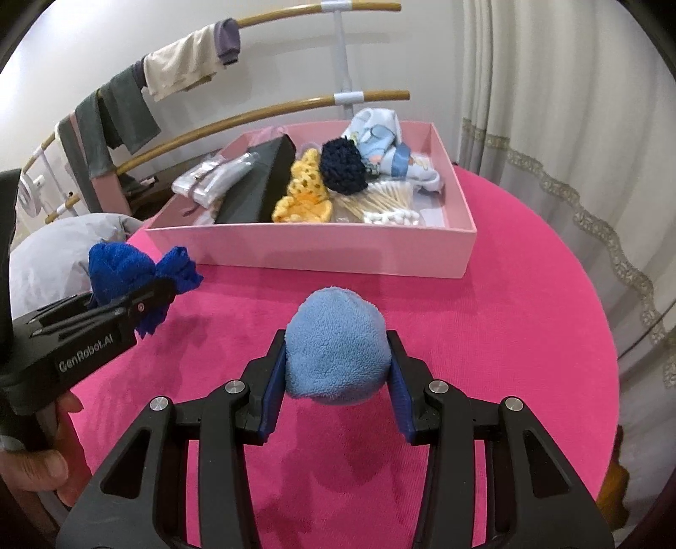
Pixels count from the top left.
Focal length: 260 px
Operator: Planning a pinch grasp: is the light blue fleece cloth narrower than the 2.2 centimetres finger gap?
1. No
2. Yes
Robot: 1
Operator: What's the navy pompom @ (341, 166)'s width?
1. 2.4 centimetres
2. 0.9 centimetres
3. 1.5 centimetres
4. 4.0 centimetres
Robot: 4
